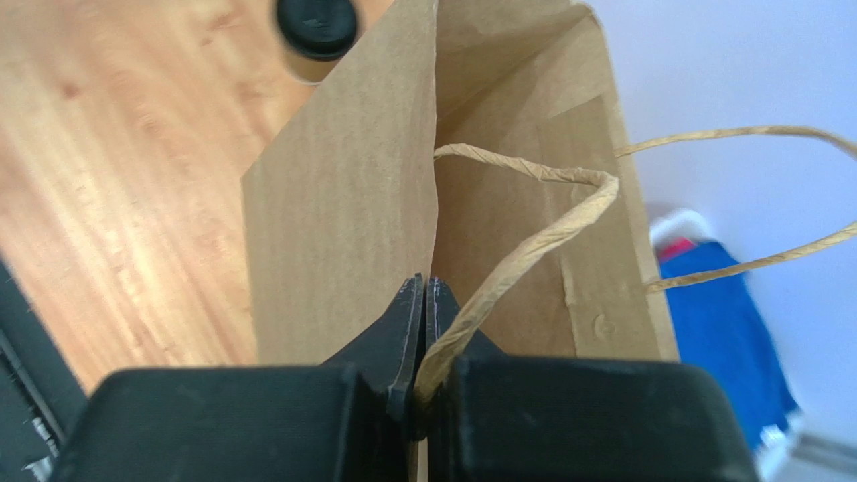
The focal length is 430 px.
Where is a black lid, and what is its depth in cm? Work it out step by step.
Position in the image: (317, 22)
Edges: (280, 30), (357, 30)
Apparent size = 357 - 280 = 77 px
Physical size ≈ 7.5 cm
Depth = focal length * physical size / apparent size = 430 * 7.5 / 77 = 41.9 cm
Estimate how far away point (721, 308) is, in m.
0.533
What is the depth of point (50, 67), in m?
0.428
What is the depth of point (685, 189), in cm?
57.6
